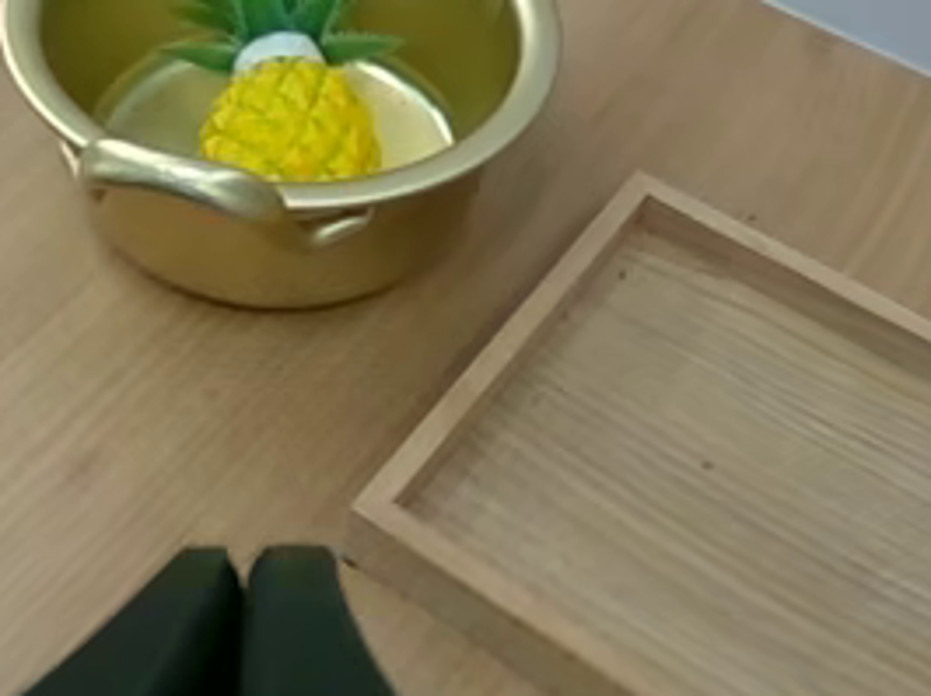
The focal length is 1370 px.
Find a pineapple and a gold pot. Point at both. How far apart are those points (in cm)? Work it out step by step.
Pineapple: at (292, 120), depth ~ 39.1 cm
Gold pot: at (89, 15), depth ~ 44.1 cm
Gap across the image ~ 8.0 cm
Depth gap = 44.1 - 39.1 = 5.0 cm
Total distance = sqrt(gap across the image**2 + depth gap**2) = sqrt(8.0**2 + 5.0**2) = 9.4 cm
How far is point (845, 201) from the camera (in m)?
0.480
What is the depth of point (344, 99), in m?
0.403
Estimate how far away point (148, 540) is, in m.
0.363
